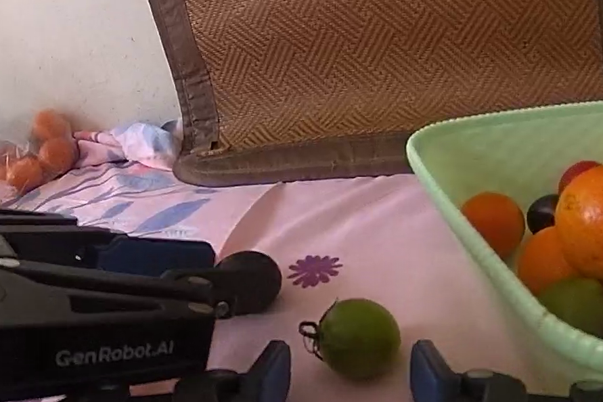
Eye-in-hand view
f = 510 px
Q: How wide must the gripper open to fit around the green tomato at <361, 348>?
A: About 29 mm
Q: Let me know the depth of the green tomato at <361, 348>.
A: About 164 mm
